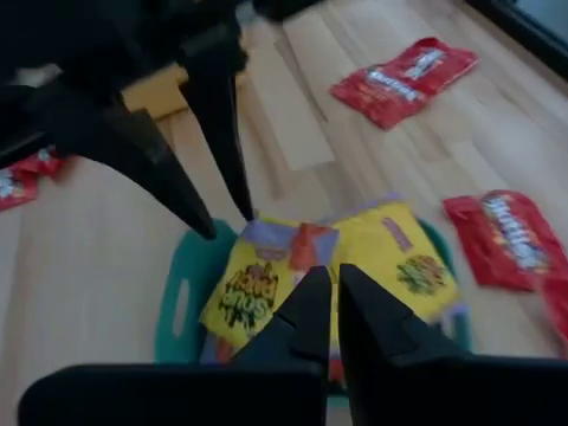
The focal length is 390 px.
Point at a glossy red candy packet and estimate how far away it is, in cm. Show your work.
Pixel: (512, 249)
Opposite edges: (488, 193), (531, 290)
Size in the image = sqrt((531 - 488)^2 + (290 - 193)^2) = 106 px
True size ≈ 7.6 cm
Depth = focal length * true size / size in the image = 390 * 7.6 / 106 = 28.0 cm
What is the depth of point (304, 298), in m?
0.082
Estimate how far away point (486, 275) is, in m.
0.259
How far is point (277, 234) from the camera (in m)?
0.222
